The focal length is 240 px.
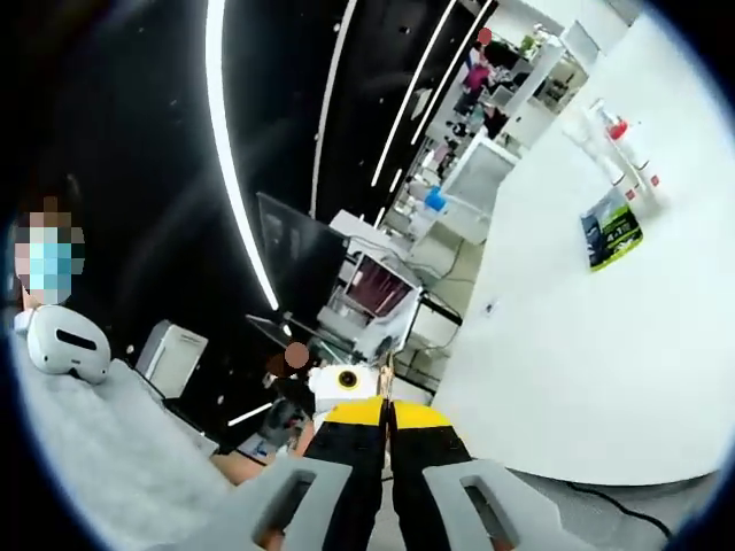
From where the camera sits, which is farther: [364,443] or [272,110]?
[272,110]

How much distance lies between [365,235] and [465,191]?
12.728 ft

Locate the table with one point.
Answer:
(596,356)

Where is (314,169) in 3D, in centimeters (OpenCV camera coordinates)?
(-104.1, -178.7, 324.7)

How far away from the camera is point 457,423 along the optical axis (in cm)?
42.1

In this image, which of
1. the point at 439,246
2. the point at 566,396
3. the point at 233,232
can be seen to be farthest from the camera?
the point at 439,246

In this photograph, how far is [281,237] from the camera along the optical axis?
0.816 m

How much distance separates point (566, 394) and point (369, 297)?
2.831 ft

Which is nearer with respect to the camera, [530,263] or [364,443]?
[364,443]

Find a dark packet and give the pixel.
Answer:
(610, 232)

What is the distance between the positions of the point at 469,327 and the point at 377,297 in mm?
454

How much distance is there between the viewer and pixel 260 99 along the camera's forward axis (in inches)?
62.11

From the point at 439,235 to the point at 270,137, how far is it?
296.9cm

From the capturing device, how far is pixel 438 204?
117.46 inches

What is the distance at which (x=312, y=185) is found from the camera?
357.4 cm

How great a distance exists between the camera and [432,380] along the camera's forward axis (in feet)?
6.735

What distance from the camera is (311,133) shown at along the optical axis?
263.9 centimetres

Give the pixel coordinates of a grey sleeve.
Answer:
(105, 448)

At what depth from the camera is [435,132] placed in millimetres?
4607

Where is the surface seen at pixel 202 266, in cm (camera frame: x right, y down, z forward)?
(-199.7, -23.1, 213.8)
